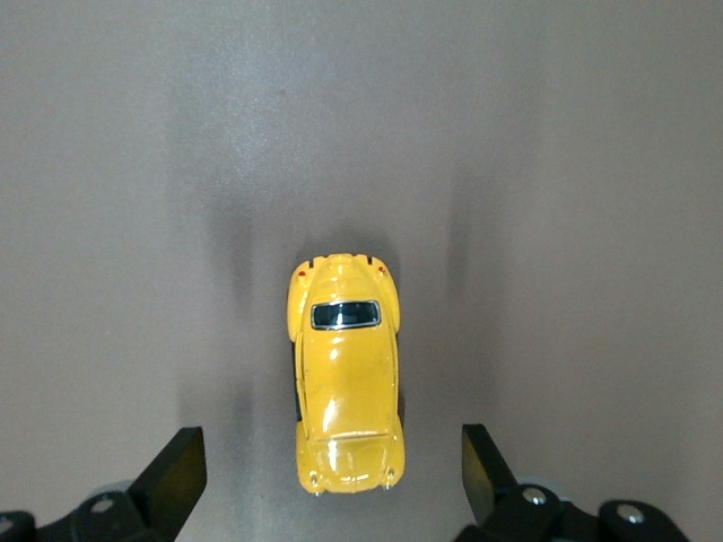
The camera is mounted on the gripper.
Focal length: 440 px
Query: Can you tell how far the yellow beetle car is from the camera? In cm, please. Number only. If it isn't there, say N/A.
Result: 17.6
